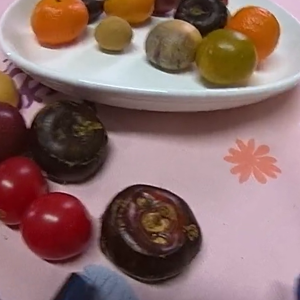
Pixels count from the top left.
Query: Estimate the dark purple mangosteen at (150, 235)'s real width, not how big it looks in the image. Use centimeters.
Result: I'd put it at 4.1 centimeters.
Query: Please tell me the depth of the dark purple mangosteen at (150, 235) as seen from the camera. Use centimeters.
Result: Maybe 11.9 centimeters.
